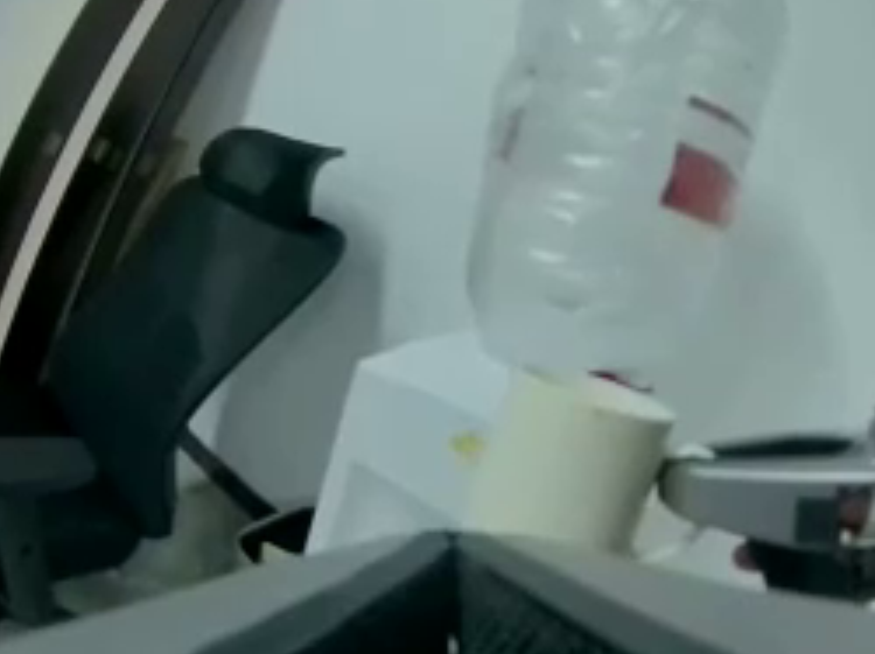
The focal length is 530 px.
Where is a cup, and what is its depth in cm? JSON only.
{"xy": [572, 459], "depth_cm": 21.2}
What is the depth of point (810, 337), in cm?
64.0
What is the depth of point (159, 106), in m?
1.073
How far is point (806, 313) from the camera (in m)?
0.644
